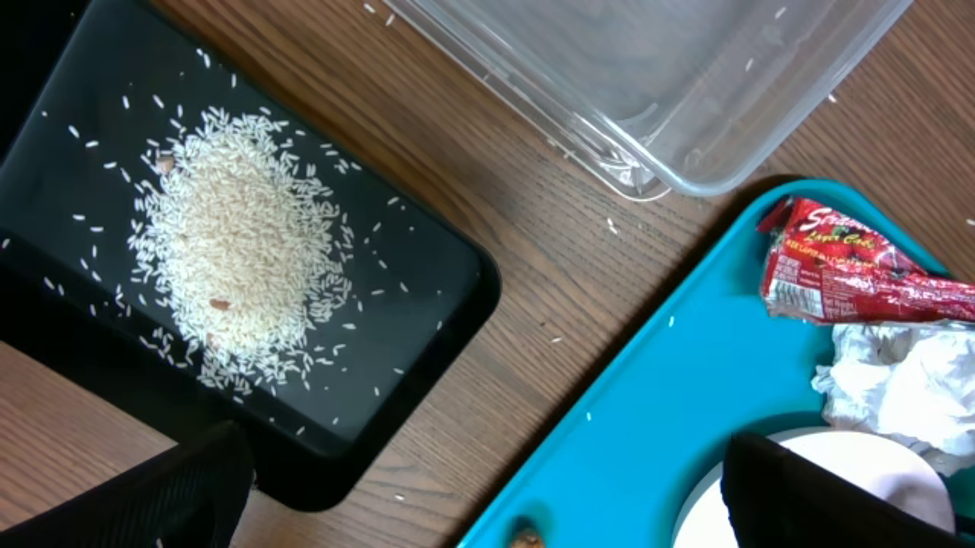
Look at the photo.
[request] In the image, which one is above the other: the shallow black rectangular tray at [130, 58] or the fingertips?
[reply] The shallow black rectangular tray at [130, 58].
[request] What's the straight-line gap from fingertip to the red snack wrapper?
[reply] Approximately 0.271 metres.
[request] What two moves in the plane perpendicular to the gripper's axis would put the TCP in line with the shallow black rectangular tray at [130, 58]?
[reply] Left 0.187 metres, up 0.062 metres.
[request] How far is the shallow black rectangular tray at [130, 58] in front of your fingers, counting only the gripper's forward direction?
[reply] Approximately 0.208 metres.
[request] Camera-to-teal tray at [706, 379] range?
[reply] Approximately 0.311 metres.
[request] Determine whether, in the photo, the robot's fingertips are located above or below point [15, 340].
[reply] Below.
